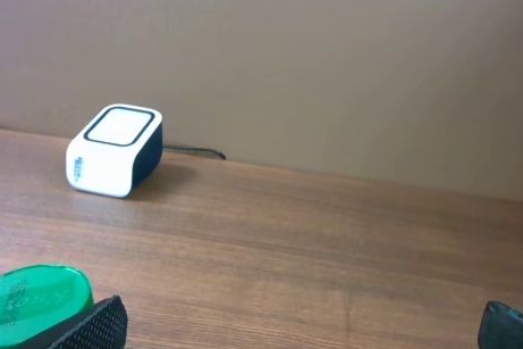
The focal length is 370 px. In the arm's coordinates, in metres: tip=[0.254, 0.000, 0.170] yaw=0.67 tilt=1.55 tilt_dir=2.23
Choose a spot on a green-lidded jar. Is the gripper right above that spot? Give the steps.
Green-lidded jar: pixel (32, 297)
Where the gripper would land: below the picture
Gap right in the picture ≈ -0.144 m
Gap up in the picture ≈ 0.091 m
Picture right, in the arm's axes = (cos(yaw), sin(yaw)) = (cos(0.67), sin(0.67)) = (0.784, 0.621)
Picture up, in the arm's axes = (-sin(yaw), cos(yaw)) = (-0.621, 0.784)
Move = gap right × picture right + gap up × picture up = -0.144 × (0.784, 0.621) + 0.091 × (-0.621, 0.784) = (-0.169, -0.018) m
Target = tip + move = (0.254, 0.000) + (-0.169, -0.018) = (0.085, -0.018) m
Length of the move = √((-0.169)² + (-0.018)²) = 0.170 m
Lined up (within 0.02 m)? 0.170 ≥ 0.02, so no
